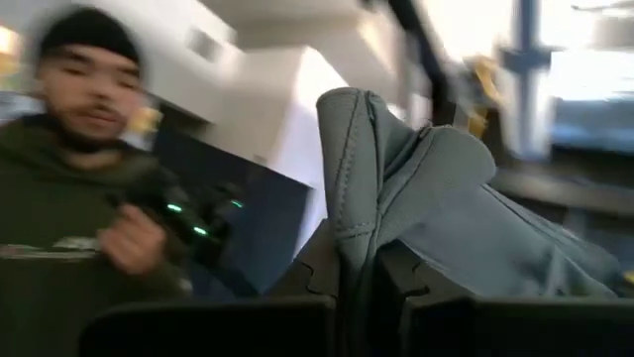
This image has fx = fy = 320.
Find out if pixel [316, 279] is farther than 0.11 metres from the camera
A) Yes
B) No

B

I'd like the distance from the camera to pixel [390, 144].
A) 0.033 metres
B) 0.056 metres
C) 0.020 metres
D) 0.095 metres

D

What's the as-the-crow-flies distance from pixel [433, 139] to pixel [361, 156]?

0.025 metres

